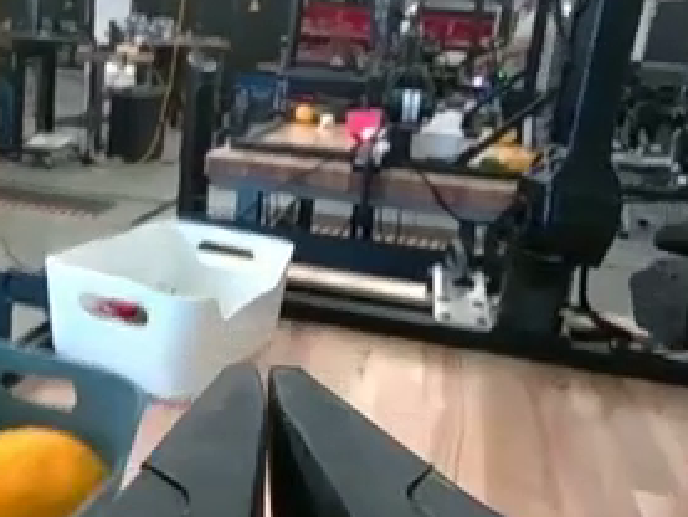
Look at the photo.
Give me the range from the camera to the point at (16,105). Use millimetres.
Roughly 5083 millimetres.

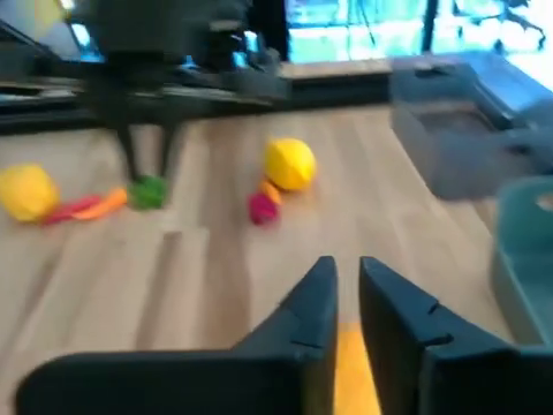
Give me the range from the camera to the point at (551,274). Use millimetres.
Roughly 282 millimetres.

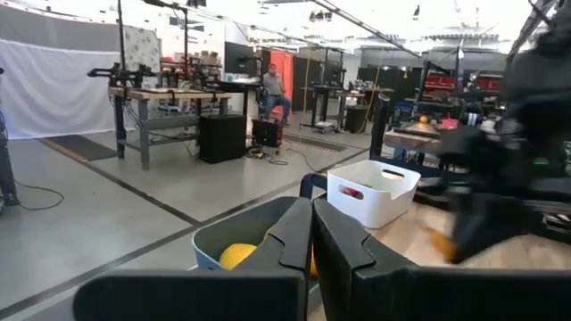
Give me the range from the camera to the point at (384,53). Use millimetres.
Roughly 5134 millimetres.

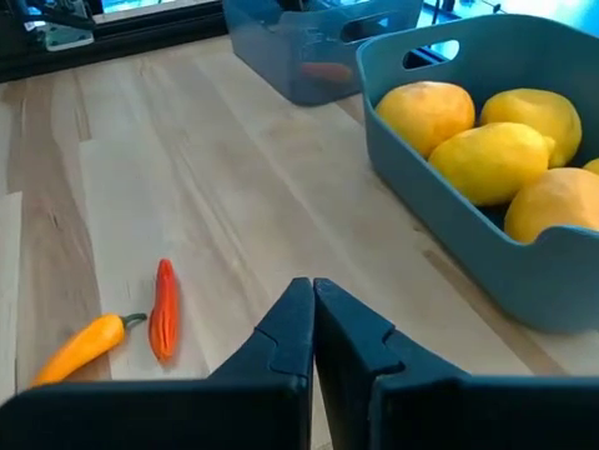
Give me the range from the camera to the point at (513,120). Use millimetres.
Roughly 260 millimetres.

